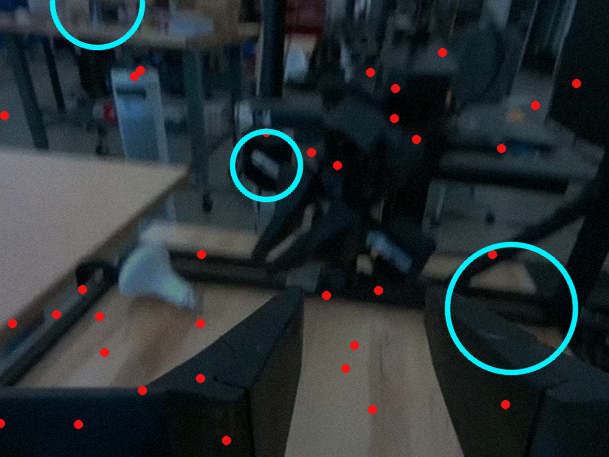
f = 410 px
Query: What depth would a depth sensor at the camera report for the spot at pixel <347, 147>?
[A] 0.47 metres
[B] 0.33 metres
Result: B
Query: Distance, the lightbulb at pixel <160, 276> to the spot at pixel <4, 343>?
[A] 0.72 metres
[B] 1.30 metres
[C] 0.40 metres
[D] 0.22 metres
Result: D
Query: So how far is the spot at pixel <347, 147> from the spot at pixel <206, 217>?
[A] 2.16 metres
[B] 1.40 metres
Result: A
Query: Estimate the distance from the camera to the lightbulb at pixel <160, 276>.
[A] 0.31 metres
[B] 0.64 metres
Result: B
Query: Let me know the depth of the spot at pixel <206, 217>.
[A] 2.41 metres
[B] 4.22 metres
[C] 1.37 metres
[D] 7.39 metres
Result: A
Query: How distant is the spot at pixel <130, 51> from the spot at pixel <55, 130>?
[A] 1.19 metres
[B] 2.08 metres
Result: A
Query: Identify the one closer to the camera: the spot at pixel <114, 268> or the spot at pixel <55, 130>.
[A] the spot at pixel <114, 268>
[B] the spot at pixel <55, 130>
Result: A
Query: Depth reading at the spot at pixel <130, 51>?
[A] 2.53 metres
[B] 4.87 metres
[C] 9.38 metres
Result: A
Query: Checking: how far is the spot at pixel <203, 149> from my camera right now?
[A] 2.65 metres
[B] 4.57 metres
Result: A
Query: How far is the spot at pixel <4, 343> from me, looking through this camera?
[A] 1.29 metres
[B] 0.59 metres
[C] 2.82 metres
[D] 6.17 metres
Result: B
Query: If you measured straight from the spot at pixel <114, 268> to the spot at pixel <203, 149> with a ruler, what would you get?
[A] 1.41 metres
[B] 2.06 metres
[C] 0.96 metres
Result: B
